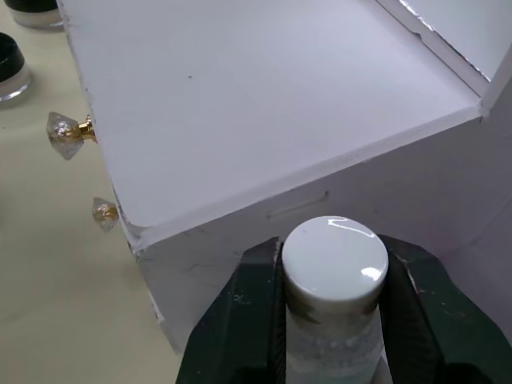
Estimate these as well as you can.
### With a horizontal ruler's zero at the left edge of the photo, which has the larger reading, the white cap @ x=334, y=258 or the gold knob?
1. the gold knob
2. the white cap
2

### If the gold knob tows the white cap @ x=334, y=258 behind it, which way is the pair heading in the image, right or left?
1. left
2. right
1

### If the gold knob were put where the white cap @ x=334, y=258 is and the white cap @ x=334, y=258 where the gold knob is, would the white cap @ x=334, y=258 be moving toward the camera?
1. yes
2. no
2

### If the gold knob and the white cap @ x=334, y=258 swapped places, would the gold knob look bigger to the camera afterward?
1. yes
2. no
1

